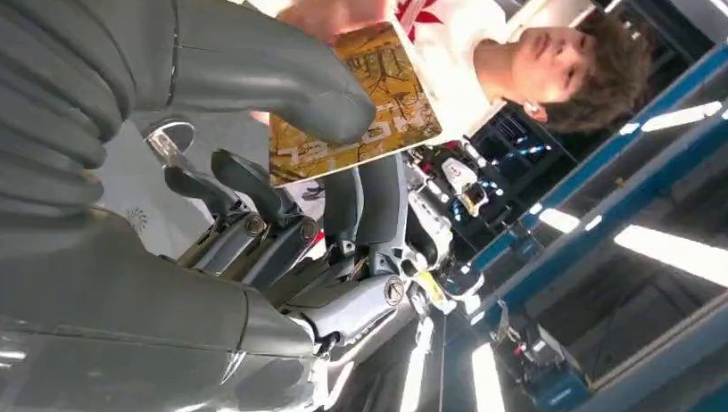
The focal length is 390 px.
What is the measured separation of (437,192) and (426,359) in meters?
1.96

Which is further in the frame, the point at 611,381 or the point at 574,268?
the point at 574,268

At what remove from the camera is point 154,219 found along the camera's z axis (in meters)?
1.32

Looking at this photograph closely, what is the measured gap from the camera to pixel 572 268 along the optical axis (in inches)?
153.77

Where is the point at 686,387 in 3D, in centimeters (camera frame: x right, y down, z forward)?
(166.4, 93.7, 194.3)

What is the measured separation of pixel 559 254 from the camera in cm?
385.9

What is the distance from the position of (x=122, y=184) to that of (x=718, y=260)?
304.0cm

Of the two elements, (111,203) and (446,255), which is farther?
(446,255)

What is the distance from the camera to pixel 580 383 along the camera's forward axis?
1855mm

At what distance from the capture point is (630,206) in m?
3.66

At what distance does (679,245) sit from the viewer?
2.57 m

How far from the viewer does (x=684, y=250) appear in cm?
249.1

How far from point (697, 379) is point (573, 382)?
69.6cm

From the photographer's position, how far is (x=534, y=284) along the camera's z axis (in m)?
3.95

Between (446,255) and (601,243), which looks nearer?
(446,255)

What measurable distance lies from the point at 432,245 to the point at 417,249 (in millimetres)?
79

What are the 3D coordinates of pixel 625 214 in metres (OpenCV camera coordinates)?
(2.551, 0.082, 3.692)

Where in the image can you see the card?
(395, 80)
